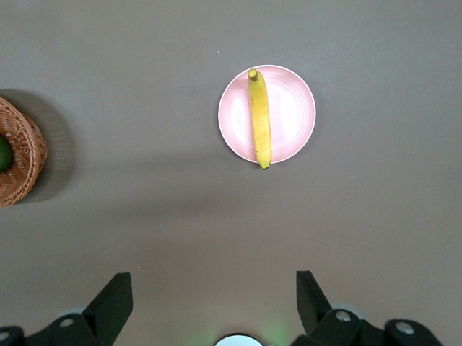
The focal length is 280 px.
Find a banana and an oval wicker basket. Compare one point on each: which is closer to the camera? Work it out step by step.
Banana: at (257, 86), depth ≈ 50.8 cm
Oval wicker basket: at (19, 131), depth ≈ 58.0 cm
Compare the depths: 50.8 < 58.0
Closer: banana
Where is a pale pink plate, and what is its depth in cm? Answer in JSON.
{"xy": [291, 101], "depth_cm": 56.9}
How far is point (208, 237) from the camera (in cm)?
65.1
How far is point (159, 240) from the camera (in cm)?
65.8
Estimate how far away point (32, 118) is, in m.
0.602
